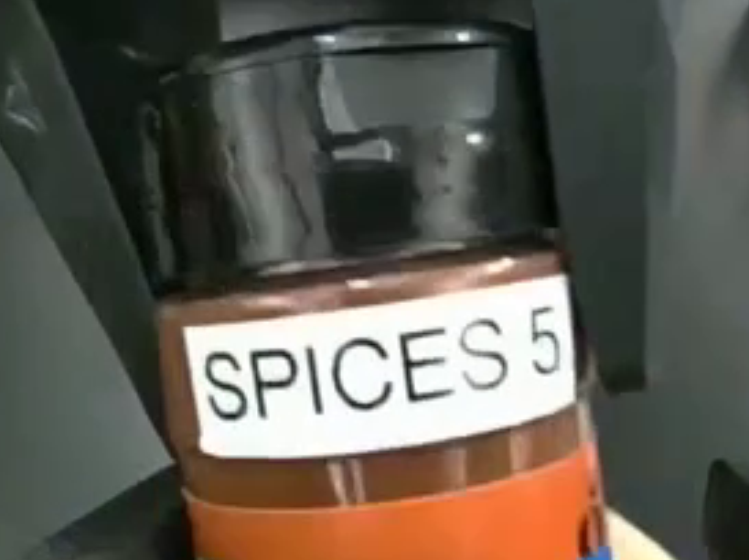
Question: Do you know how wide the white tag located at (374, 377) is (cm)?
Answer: 1.2 cm

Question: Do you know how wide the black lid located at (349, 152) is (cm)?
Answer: 2.0 cm

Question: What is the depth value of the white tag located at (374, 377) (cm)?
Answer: 7.7 cm

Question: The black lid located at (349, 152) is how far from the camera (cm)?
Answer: 7.7 cm

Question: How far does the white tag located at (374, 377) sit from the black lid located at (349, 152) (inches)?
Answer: 0.8 in

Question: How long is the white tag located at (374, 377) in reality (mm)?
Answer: 35 mm

